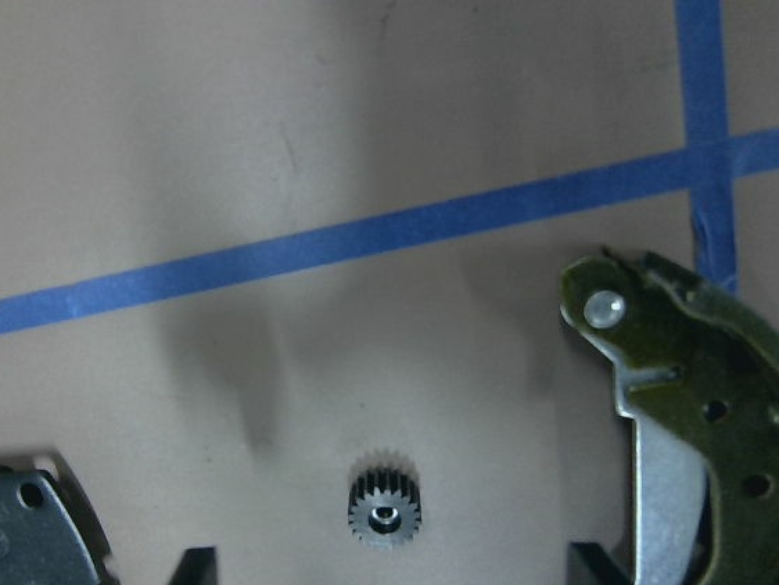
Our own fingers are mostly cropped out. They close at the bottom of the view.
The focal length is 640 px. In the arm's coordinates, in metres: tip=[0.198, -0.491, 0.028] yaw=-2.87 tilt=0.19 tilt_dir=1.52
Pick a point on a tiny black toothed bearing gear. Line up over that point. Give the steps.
Tiny black toothed bearing gear: at (383, 505)
Going straight down, the gripper lands at: (388, 507)
Gap right in the picture ≈ -0.001 m
Gap up in the picture ≈ 0.000 m
Picture right, in the arm's axes = (cos(yaw), sin(yaw)) = (cos(-2.87), sin(-2.87)) = (-0.963, -0.268)
Picture up, in the arm's axes = (-sin(yaw), cos(yaw)) = (0.268, -0.963)
Move = gap right · picture right + gap up · picture up = -0.001 · (-0.963, -0.268) + 0.000 · (0.268, -0.963) = (0.001, 0.000) m
Goal = tip + move = (0.198, -0.491) + (0.001, 0.000) = (0.199, -0.491) m
Distance to move = √(0.001² + 0.000²) = 0.001 m
Lined up before moving (within 0.02 m)? 0.001 < 0.02, so yes
